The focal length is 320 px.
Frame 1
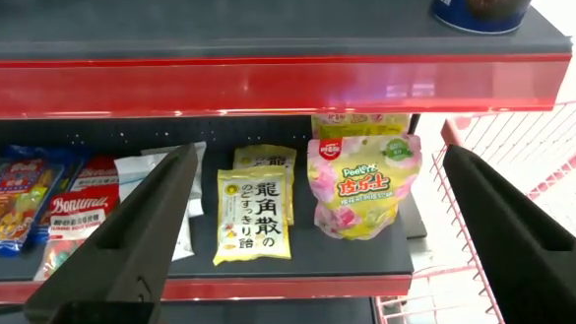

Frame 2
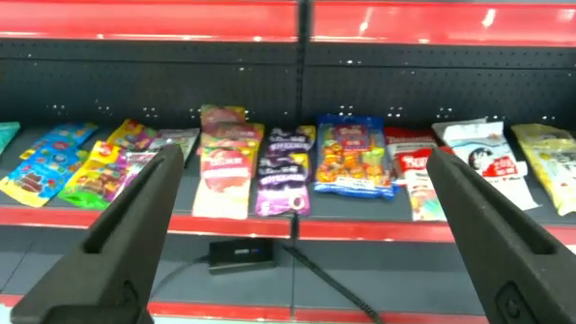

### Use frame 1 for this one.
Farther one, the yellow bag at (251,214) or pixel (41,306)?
yellow bag at (251,214)

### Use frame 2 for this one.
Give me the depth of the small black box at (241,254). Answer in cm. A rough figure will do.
94

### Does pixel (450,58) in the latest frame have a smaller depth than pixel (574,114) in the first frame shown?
No

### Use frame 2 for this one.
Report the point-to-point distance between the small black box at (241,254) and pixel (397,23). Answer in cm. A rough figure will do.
78

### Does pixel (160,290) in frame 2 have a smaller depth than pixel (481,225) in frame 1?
No

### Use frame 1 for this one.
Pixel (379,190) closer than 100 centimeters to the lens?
Yes

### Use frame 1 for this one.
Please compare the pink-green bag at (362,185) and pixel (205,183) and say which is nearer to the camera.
pink-green bag at (362,185)

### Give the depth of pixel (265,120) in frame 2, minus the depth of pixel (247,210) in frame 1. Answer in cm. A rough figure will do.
23

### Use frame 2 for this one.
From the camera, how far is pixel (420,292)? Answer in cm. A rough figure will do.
91

